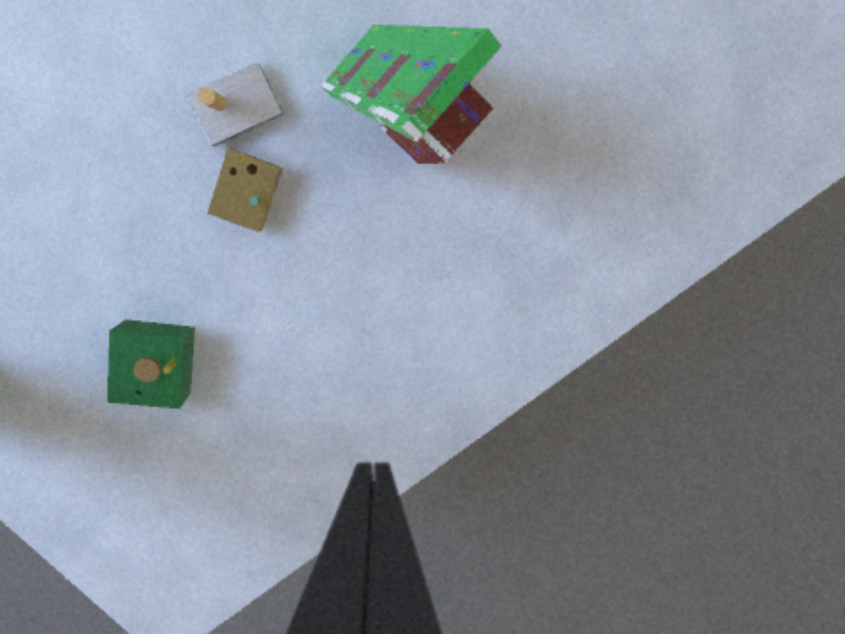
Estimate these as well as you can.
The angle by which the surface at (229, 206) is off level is 0 deg.
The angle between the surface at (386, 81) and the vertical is 18 deg.
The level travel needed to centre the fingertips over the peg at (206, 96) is 16.9 cm.
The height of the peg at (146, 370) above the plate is 0.6 cm.
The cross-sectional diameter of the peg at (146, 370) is 2.3 cm.
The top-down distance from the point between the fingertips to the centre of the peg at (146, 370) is 23.1 cm.
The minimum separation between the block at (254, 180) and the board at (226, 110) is 0.8 cm.
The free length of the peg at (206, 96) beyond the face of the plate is 5.4 cm.
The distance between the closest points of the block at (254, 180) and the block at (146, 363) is 11.9 cm.
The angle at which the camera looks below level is 74 deg.
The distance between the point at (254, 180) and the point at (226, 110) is 6.8 cm.
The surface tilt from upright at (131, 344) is 90 deg.
